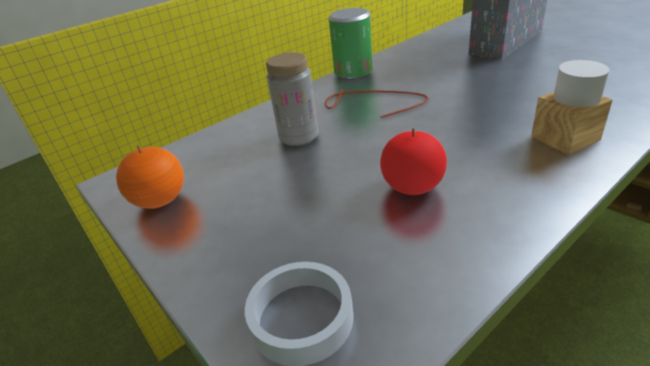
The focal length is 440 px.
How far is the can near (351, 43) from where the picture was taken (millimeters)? Roughly 772 millimetres from the viewpoint.
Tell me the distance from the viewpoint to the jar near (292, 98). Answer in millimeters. Roughly 590 millimetres.
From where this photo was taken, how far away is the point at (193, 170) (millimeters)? About 617 millimetres.
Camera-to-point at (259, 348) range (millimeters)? It's roughly 365 millimetres from the lens.
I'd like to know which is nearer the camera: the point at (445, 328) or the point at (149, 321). Should be the point at (445, 328).
